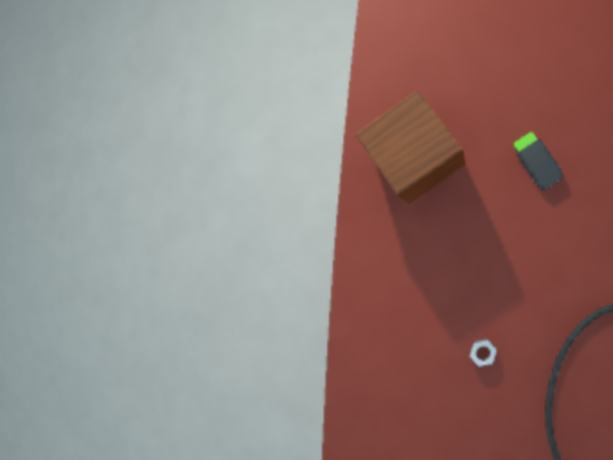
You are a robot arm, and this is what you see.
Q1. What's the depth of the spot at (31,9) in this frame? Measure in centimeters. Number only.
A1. 156

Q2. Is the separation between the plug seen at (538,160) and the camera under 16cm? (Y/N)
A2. N

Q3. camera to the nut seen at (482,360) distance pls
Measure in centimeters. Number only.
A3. 35

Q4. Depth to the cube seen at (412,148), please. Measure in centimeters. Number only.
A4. 33

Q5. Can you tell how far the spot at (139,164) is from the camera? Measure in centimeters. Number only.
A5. 126

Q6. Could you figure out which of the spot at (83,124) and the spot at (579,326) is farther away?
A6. spot at (83,124)

